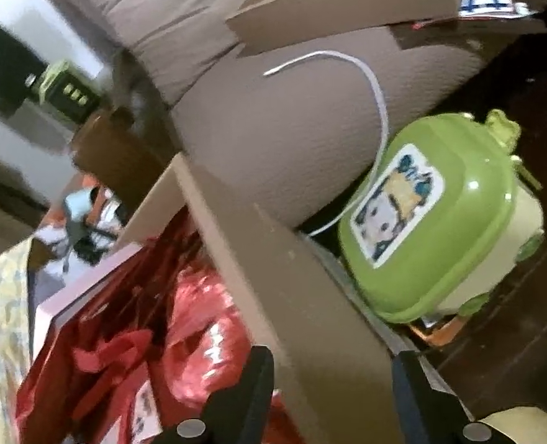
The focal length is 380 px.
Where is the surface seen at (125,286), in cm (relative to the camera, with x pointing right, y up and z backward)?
(-11.7, -4.7, -27.9)

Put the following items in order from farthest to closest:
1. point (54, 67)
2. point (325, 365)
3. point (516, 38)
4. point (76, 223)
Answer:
1. point (76, 223)
2. point (54, 67)
3. point (516, 38)
4. point (325, 365)

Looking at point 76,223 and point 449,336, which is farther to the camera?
point 76,223

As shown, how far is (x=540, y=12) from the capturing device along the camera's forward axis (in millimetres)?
390

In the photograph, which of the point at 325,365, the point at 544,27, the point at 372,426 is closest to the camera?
the point at 372,426

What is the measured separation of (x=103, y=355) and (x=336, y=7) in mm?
490

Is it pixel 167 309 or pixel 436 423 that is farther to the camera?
pixel 167 309

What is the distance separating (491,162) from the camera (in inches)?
14.36

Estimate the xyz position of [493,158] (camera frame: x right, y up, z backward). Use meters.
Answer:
(0.238, 0.075, -0.366)

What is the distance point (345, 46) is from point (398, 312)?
36.3 centimetres

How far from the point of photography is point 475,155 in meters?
0.38

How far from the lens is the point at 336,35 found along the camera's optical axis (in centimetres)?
50.9

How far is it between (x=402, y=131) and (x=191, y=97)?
1.417 feet

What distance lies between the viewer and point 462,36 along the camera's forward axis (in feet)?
1.41

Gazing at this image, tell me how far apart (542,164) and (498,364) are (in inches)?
16.17

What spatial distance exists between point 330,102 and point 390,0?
0.527 ft

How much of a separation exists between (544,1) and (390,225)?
45.3cm

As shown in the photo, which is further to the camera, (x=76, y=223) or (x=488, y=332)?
(x=76, y=223)

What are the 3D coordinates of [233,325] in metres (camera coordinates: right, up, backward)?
(-0.027, -0.065, -0.237)

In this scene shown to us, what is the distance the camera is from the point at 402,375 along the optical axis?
9.7cm

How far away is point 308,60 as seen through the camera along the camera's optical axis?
1.679ft

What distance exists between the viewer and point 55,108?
44.9 cm

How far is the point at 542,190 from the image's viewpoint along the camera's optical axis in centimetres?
60.1
